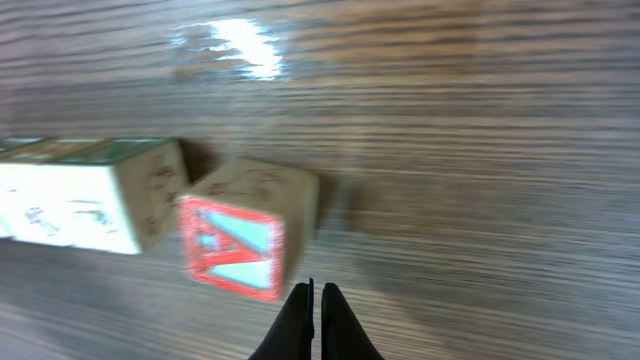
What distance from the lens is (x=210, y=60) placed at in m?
0.10

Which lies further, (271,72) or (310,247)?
(310,247)

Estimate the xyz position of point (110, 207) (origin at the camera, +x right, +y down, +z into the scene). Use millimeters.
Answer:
(-62, 9, 96)

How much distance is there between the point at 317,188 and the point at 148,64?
70 mm

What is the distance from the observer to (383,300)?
0.389ft

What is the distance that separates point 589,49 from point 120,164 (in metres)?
0.12

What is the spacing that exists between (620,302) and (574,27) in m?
0.08

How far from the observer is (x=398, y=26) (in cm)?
8.2

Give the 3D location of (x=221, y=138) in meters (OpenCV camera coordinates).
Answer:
(-0.032, -0.014, 0.110)

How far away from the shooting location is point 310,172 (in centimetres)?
10.6

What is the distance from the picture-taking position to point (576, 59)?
7.5cm

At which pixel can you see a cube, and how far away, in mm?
(235, 245), 86 mm

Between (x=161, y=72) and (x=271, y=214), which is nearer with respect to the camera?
(x=271, y=214)

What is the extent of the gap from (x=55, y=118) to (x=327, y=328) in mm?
135

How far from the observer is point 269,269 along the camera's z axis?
0.281 ft

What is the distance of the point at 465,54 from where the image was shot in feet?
0.27

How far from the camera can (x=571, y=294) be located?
98 mm

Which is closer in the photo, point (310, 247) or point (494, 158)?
point (494, 158)
